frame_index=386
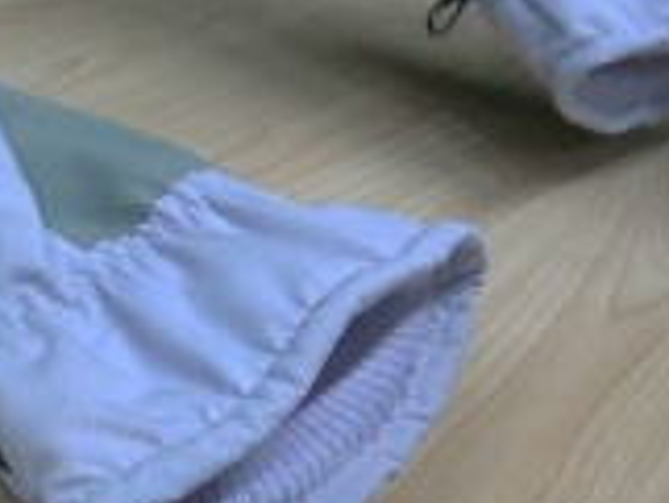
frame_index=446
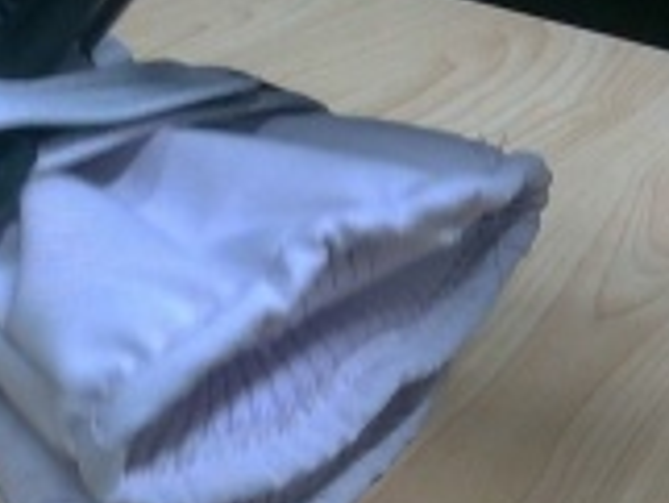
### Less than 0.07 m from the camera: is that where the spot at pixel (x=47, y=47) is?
no

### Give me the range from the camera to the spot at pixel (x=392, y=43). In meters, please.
0.425 m

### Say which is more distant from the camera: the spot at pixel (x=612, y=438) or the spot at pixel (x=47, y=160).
the spot at pixel (x=612, y=438)

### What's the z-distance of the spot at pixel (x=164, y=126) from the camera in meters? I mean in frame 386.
0.311 m

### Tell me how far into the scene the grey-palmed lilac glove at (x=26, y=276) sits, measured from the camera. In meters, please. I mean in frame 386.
0.164 m

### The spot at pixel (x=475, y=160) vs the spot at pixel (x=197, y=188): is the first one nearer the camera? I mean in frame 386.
no

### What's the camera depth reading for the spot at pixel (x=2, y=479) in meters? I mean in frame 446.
0.142 m

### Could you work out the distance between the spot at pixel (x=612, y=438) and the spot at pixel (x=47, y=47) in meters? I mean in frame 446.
0.145 m

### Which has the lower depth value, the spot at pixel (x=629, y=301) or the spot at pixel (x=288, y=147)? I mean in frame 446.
the spot at pixel (x=288, y=147)

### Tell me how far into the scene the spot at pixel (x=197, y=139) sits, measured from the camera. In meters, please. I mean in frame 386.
0.306 m

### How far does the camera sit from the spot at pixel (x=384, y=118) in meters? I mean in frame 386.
0.341 m

